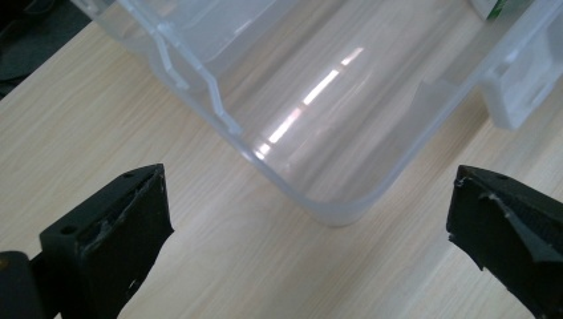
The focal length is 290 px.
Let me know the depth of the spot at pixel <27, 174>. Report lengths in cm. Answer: Approximately 31.3 cm.
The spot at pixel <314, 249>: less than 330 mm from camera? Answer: yes
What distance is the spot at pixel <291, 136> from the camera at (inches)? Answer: Maybe 10.6 in.
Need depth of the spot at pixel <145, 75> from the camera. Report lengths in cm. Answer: 33.4 cm from the camera.
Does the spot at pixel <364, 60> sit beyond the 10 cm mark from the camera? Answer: yes
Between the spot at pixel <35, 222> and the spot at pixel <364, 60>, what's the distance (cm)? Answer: Around 36.8 cm.
